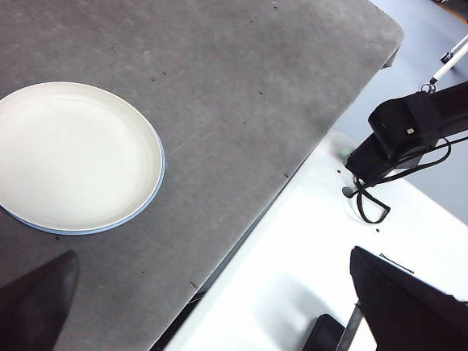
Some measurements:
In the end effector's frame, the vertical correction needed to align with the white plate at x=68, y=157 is 72 mm down.
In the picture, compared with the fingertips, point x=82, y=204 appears higher.
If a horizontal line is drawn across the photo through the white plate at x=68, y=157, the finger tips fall below it.
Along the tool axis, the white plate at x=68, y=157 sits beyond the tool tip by 324 mm.
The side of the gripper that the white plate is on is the left.
